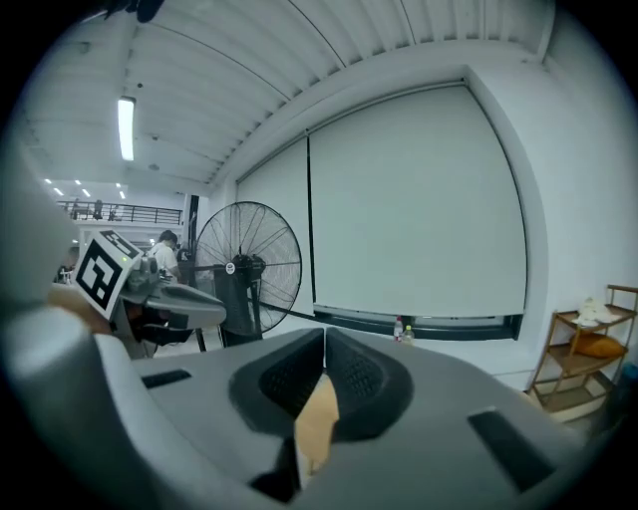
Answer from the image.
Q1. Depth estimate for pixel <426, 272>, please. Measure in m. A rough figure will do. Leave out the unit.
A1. 0.9

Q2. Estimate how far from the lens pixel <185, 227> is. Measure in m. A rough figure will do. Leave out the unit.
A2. 4.9

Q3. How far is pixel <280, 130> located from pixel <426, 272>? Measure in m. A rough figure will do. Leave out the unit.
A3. 2.1

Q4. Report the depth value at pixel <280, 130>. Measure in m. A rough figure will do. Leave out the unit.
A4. 1.5

